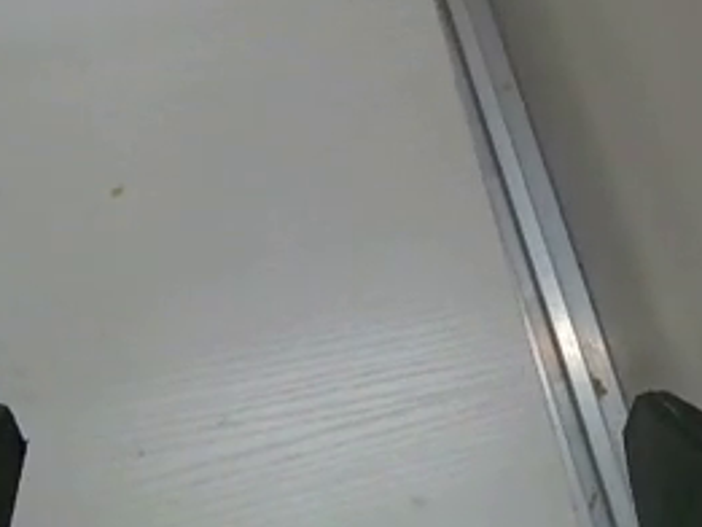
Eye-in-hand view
The spot at (x=391, y=315) has a depth from the camera of 48.0 cm.
Along the camera's viewing axis, the spot at (x=192, y=286) is 48.4 cm out.
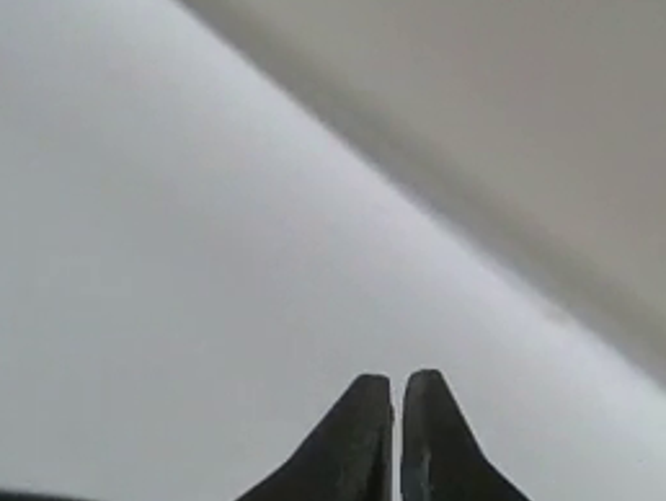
The spot at (x=94, y=440) has a depth from the camera of 50.0 cm.
Along the camera's viewing axis, the spot at (x=101, y=303) is 53.7 cm out.
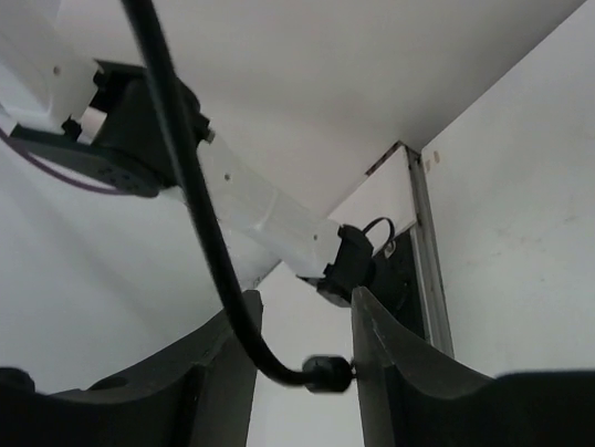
The spot at (x=69, y=193) has a depth from the camera of 95.3 cm.
Along the camera's viewing axis, the spot at (x=23, y=180) is 93.1 cm out.
